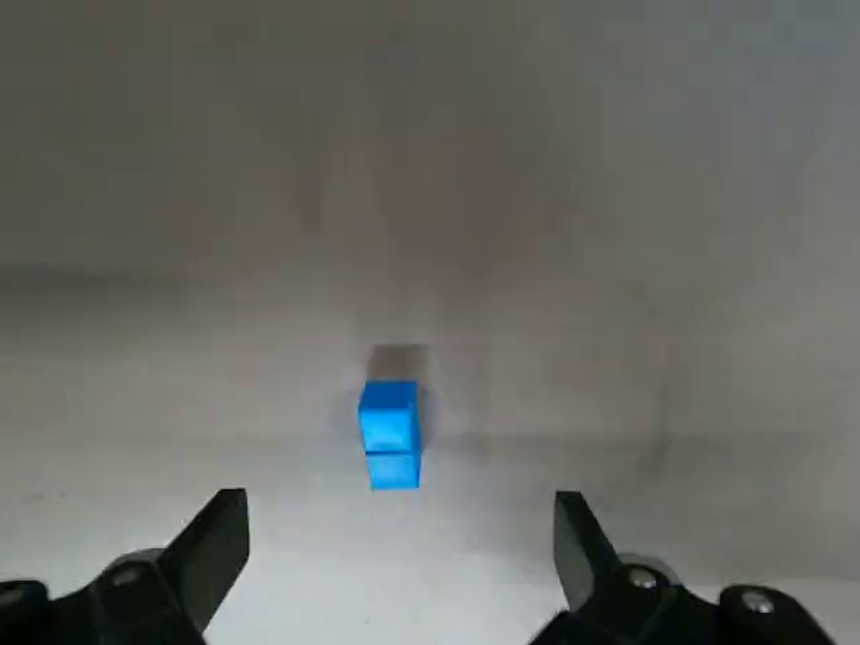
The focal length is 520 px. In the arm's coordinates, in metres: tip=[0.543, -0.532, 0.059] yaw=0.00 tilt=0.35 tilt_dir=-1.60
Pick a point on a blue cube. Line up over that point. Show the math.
Blue cube: at (391, 433)
Where the gripper would land: (411, 427)
Offset right in the image: about -0.008 m
Offset up in the image: about -0.002 m
Image right, in the arm's axes = (cos(yaw), sin(yaw)) = (cos(0.00), sin(0.00)) = (1.000, 0.000)
Image up, in the arm's axes = (-sin(yaw), cos(yaw)) = (0.000, 1.000)
Move = offset right * image right + offset up * image up = -0.008 * (1.000, 0.000) + (-0.002) * (0.000, 1.000) = (-0.008, -0.002) m
New position = tip + move = (0.543, -0.532) + (-0.008, -0.002) = (0.535, -0.534) m
Distance to move = sqrt((-0.008)^2 + (-0.002)^2) = 0.008 m
Already lined up (within 0.02 m)? 0.008 < 0.02, so yes
